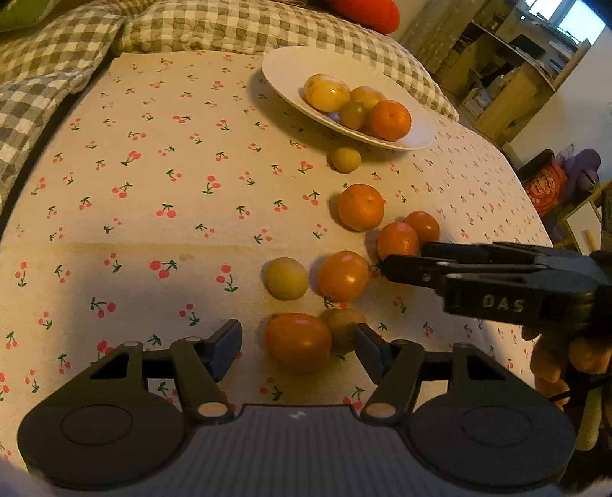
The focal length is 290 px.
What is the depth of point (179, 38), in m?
0.27
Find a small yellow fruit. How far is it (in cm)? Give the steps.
Location: (345, 159)
Opposite edges: (340, 147), (351, 172)
Size in the image = sqrt((351 - 340)^2 + (172 - 147)^2) = 27 px
Real size: about 2.5 cm
Distance from the camera = focal length * real size / size in the image = 290 * 2.5 / 27 = 26.9 cm
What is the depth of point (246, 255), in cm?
18.9
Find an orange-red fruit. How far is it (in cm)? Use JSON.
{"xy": [297, 341], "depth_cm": 14.8}
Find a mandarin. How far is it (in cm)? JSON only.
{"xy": [396, 240], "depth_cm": 20.1}
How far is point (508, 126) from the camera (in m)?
1.53
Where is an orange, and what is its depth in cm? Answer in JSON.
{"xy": [389, 119], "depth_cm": 23.6}
